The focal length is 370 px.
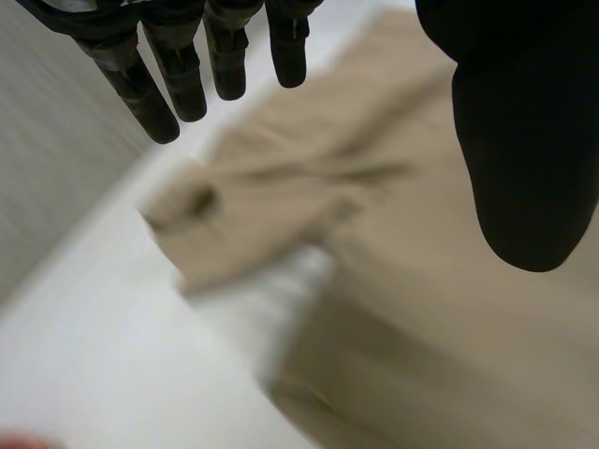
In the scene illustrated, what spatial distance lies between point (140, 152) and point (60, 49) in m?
0.200

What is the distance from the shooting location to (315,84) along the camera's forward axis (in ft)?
1.707

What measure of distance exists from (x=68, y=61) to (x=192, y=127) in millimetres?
215

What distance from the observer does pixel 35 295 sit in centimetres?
57.1

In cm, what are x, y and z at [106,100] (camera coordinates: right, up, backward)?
(-34.2, 22.4, -64.1)

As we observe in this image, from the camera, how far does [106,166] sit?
0.664 metres

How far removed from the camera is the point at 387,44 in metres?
0.485

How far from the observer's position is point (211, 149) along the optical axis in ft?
1.867

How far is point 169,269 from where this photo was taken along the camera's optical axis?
0.442 m

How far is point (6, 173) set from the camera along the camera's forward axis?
1.862 feet

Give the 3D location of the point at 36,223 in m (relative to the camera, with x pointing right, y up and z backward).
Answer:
(-0.442, 0.007, -0.608)

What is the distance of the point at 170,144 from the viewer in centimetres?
67.8

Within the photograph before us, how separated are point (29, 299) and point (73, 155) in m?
0.246

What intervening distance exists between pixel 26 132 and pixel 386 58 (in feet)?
1.824
